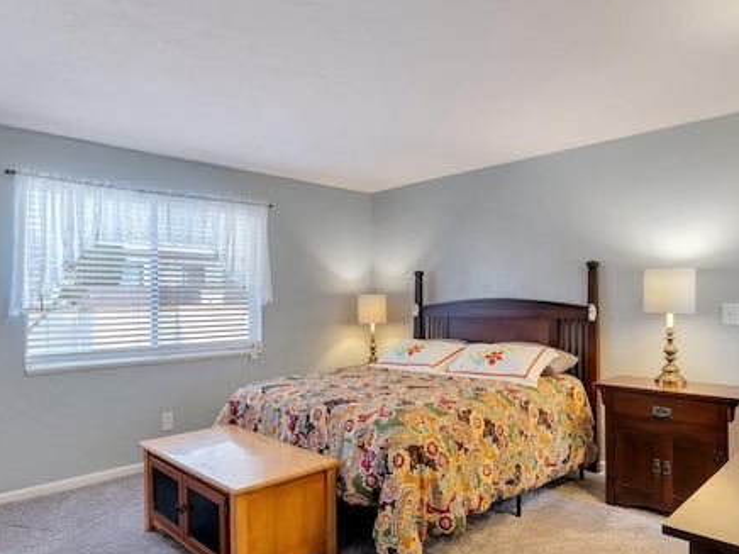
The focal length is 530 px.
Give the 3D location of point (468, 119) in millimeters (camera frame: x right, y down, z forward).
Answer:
(578, -922, 3238)

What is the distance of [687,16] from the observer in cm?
212

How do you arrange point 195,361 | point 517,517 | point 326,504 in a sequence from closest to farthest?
point 326,504 < point 517,517 < point 195,361

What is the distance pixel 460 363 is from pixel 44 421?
8.97 ft

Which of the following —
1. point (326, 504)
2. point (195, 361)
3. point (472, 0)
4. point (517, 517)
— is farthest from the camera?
point (195, 361)

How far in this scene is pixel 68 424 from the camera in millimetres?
3330

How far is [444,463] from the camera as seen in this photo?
2.40m

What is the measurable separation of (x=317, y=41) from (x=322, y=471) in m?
1.86

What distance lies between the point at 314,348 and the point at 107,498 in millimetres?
2078

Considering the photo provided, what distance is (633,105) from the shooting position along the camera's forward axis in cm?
307

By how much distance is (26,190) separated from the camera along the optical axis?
3219 mm

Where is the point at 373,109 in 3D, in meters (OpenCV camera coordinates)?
(0.02, -0.93, 3.04)

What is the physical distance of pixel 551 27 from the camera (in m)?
2.18

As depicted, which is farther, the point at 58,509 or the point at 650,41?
the point at 58,509

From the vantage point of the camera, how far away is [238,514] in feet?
6.73

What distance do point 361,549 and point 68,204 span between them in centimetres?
274

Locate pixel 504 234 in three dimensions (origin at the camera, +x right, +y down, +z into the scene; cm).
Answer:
(105, -32, 427)

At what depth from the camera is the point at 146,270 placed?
3768mm

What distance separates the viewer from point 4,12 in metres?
1.98

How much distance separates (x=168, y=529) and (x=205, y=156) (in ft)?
8.35

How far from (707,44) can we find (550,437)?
210cm

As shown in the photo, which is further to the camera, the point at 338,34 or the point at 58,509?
the point at 58,509

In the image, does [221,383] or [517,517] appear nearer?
[517,517]
